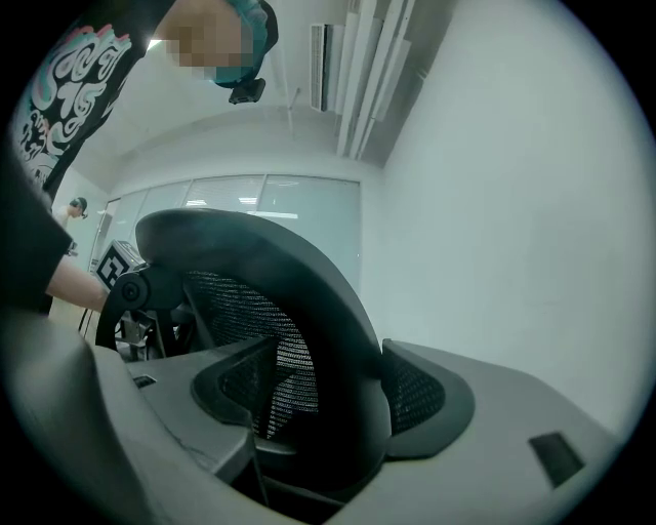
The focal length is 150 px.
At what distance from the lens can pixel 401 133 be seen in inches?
44.61

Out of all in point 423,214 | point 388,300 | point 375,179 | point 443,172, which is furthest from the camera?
point 375,179

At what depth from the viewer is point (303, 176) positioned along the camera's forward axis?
5.123 ft

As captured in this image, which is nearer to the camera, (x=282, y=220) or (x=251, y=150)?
(x=282, y=220)

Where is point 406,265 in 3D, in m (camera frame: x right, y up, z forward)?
(0.581, -0.027, 1.097)

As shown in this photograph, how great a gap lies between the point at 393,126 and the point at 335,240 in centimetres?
150.5

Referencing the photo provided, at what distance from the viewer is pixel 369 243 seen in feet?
4.761

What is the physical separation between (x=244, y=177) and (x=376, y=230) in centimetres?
157.2

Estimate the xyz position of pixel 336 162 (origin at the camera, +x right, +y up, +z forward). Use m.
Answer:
(0.087, 1.153, 1.624)

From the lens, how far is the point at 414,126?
35.62 inches

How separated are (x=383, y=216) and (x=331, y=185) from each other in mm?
650

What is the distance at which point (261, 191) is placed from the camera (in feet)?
4.891

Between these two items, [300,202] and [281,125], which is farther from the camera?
[281,125]

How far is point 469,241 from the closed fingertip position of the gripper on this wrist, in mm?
784

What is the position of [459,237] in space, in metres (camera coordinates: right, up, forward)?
(0.624, 0.116, 0.609)

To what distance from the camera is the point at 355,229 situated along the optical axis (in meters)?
1.484

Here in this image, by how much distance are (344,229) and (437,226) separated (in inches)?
33.38

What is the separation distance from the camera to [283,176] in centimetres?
154.5

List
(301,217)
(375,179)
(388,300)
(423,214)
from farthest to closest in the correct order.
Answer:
(375,179)
(301,217)
(388,300)
(423,214)

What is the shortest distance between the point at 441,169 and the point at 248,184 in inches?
69.37

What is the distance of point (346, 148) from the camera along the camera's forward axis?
1571 millimetres

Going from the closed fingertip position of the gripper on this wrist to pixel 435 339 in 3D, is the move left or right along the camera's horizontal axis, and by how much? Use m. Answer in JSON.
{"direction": "right", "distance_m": 0.584}

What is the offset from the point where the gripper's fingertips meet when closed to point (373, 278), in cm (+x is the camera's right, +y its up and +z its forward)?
(41.5, -10.2, 128.1)

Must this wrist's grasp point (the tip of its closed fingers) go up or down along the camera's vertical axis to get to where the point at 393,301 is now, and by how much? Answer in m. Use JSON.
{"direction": "down", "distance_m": 0.292}

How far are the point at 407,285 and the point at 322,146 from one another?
1.844 m

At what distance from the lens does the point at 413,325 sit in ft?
2.994

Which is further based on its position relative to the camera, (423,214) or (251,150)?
(251,150)
